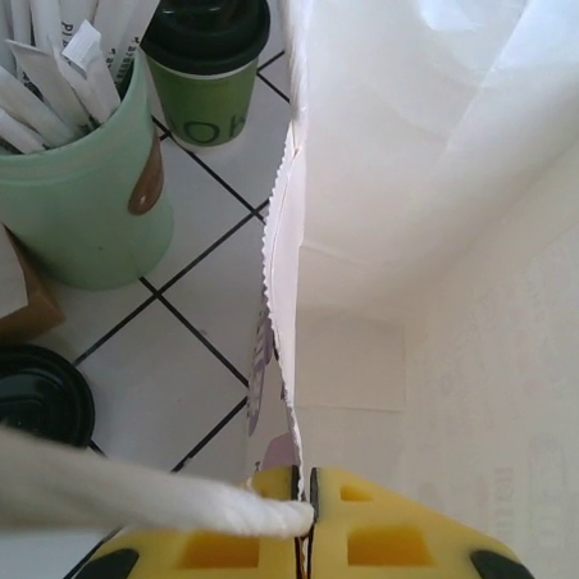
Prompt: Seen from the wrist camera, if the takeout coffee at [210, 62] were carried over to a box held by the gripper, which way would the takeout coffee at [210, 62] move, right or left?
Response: Right

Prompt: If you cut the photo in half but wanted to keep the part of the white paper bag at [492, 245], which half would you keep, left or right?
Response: Right

